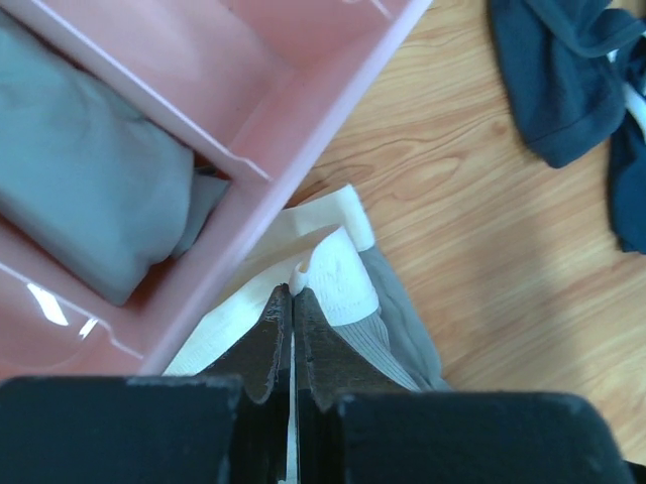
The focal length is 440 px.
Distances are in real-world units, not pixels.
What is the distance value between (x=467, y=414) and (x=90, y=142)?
0.431ft

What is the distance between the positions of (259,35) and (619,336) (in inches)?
11.58

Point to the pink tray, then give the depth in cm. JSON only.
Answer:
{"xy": [337, 100], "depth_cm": 12.0}

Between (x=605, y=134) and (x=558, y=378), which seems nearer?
(x=605, y=134)

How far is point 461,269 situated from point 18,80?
21.6 cm

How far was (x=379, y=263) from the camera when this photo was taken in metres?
0.215

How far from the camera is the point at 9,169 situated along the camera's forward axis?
0.386ft

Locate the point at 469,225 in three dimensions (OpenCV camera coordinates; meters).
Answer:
(0.080, -0.009, 0.244)

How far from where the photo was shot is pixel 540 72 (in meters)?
0.234

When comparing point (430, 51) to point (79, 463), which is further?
point (430, 51)

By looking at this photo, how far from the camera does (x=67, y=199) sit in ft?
0.401

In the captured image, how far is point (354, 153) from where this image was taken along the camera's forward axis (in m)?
0.214

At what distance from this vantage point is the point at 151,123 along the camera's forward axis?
14.3 centimetres

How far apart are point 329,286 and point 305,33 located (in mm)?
99

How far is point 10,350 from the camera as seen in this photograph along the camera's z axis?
168mm

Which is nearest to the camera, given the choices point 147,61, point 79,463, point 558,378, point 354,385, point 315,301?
point 79,463

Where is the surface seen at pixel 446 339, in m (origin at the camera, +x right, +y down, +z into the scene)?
(0.069, 0.055, 0.248)

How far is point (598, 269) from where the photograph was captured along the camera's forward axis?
285 mm
